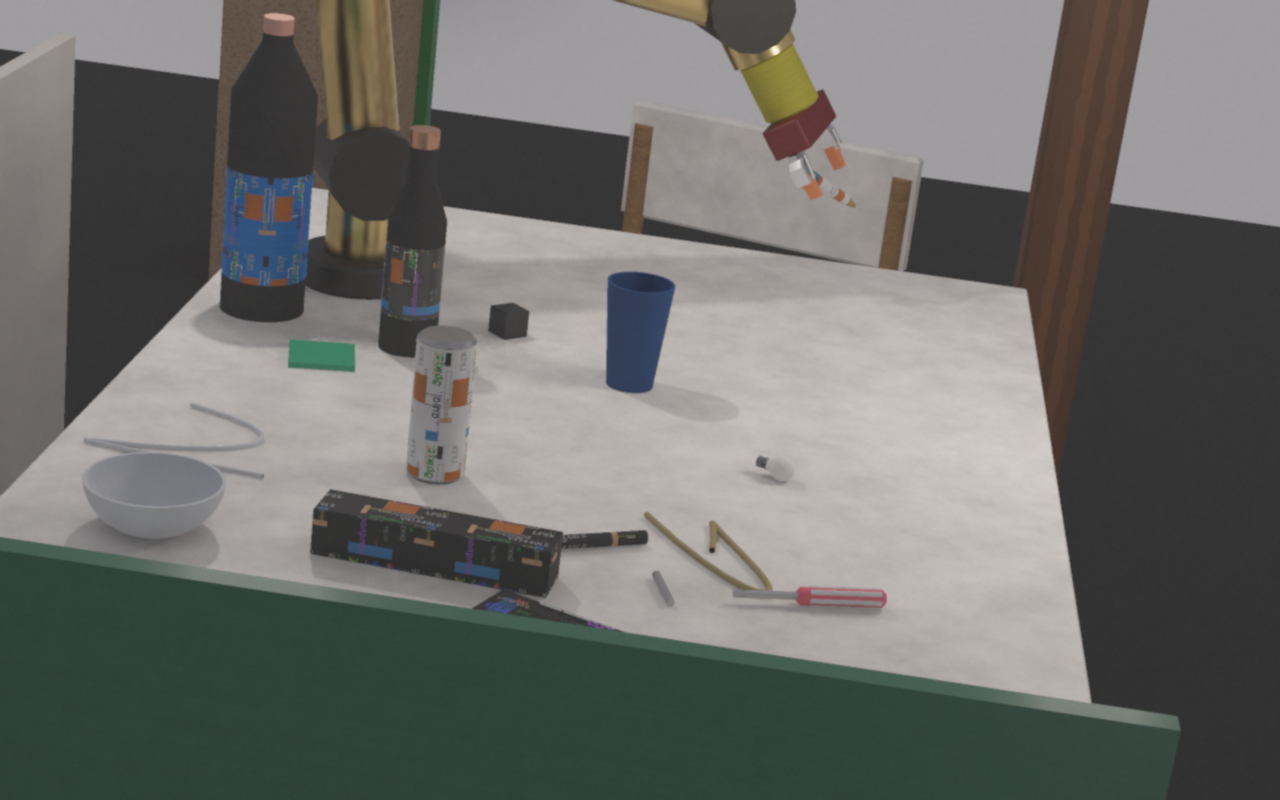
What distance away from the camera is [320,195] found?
9.436 feet

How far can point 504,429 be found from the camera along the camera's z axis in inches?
87.32

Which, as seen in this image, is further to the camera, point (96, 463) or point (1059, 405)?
point (1059, 405)

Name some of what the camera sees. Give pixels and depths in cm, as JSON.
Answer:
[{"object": "bottle", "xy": [414, 250], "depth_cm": 233.2}, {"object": "block", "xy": [508, 321], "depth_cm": 244.8}]

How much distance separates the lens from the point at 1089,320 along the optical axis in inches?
214.18

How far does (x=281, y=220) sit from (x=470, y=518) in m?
0.60

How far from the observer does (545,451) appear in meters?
2.18

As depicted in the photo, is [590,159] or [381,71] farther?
[590,159]

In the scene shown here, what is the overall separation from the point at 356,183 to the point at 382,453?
45.6 cm

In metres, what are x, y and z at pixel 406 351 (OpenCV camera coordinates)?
(-0.237, -0.049, 2.370)

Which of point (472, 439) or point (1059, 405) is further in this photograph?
point (1059, 405)

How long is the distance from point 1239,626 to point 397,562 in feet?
7.77

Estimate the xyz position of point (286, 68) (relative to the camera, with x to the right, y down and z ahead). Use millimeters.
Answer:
(-355, -333, 2347)

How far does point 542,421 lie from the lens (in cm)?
224.9

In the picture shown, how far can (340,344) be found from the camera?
2368 millimetres

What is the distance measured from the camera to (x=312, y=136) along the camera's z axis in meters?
2.38

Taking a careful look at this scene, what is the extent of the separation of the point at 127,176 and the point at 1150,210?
109.16 inches

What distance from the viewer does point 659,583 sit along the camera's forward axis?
75.62 inches
